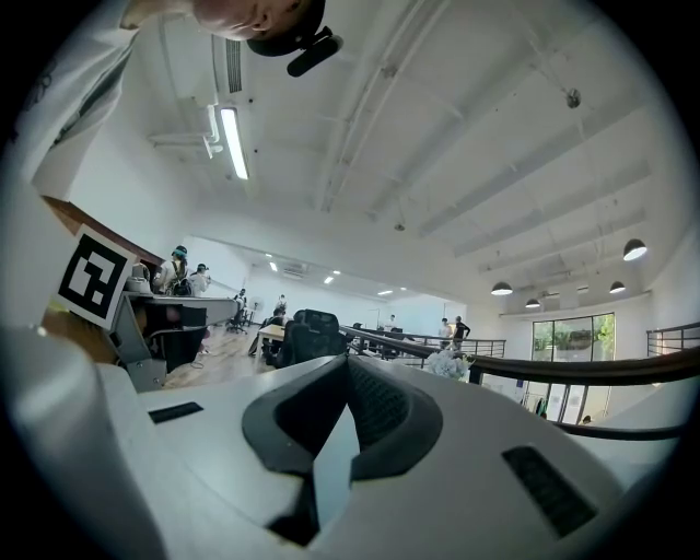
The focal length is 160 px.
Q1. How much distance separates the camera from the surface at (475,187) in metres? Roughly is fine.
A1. Relative to the camera, the surface at (475,187) sits at a depth of 2.4 metres.

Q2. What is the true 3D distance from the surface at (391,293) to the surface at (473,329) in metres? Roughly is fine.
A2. The actual distance between the surface at (391,293) and the surface at (473,329) is close to 3.1 metres.

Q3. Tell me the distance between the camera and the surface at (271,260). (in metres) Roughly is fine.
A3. The surface at (271,260) is at a depth of 4.5 metres.

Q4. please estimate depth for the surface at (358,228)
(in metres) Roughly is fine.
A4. Relative to the camera, the surface at (358,228) sits at a depth of 3.9 metres.

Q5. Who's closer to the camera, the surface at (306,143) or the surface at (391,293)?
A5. Of the surface at (306,143) and the surface at (391,293), the shallower in depth is the surface at (306,143).

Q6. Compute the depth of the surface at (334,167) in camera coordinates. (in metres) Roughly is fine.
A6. The distance between the lens and the surface at (334,167) is 2.4 metres.

